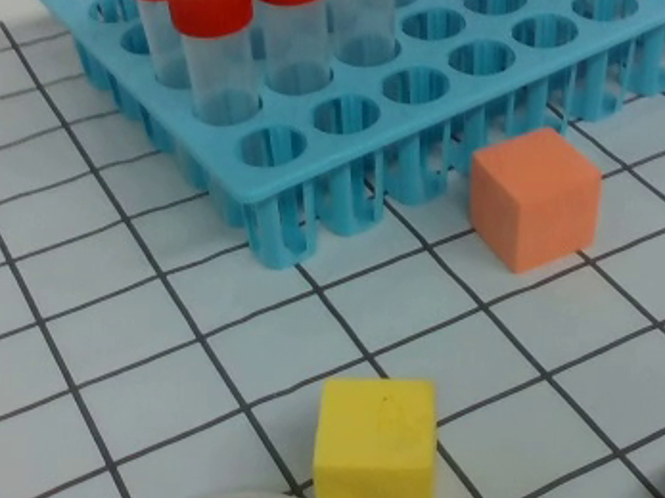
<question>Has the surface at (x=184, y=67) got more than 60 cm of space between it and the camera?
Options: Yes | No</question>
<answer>No</answer>
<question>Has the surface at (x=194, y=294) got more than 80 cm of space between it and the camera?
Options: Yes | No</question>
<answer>No</answer>
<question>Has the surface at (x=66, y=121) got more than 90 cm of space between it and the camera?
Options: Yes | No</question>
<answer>No</answer>
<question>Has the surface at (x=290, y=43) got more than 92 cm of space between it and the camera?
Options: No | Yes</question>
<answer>No</answer>
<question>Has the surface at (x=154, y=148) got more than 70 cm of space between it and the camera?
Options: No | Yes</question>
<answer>No</answer>
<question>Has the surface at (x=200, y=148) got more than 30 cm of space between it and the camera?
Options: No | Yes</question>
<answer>Yes</answer>
